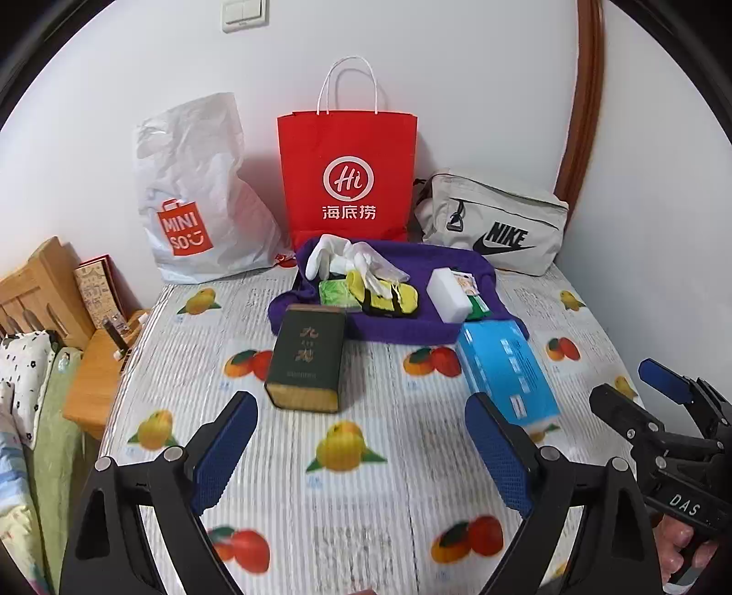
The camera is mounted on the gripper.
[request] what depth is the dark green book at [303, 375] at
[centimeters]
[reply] Approximately 28.4 cm.
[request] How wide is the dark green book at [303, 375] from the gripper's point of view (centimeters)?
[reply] About 7.7 cm, judging by the image.
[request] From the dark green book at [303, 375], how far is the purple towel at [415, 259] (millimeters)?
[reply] Around 340 mm, point to point.
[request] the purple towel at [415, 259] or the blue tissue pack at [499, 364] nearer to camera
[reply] Pretty sure it's the blue tissue pack.
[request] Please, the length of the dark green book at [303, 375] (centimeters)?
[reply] Probably 12.8 cm.
